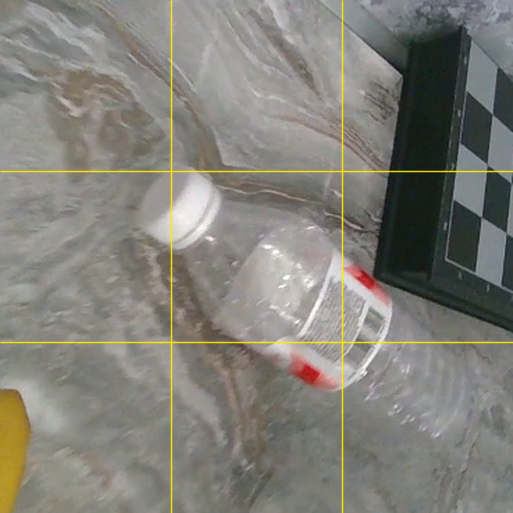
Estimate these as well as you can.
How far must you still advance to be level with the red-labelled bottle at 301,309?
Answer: Approx. 12.1 centimetres
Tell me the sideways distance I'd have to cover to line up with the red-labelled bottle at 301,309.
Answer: Right 1.2 centimetres
